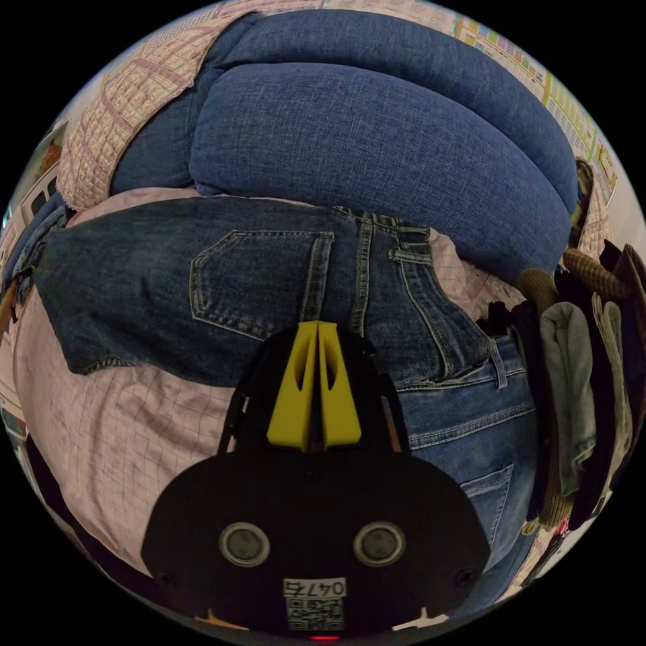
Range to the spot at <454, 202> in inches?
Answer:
11.9 inches
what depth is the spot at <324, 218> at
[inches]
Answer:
13.6 inches
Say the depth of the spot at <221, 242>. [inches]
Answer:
11.5 inches
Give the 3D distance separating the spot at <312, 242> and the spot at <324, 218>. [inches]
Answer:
3.2 inches
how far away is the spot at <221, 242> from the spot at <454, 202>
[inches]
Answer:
19.3 inches
